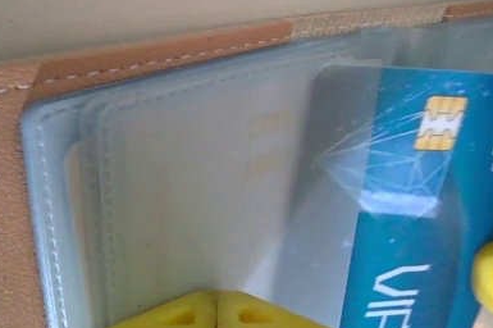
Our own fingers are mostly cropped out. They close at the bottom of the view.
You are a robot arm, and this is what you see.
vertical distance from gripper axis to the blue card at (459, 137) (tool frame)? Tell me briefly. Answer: I'd say 2.9cm up.
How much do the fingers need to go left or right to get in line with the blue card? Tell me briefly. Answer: Roughly 4.6cm to the right for the blue card.
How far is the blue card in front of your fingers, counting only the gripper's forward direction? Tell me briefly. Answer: Close to 1.7cm.
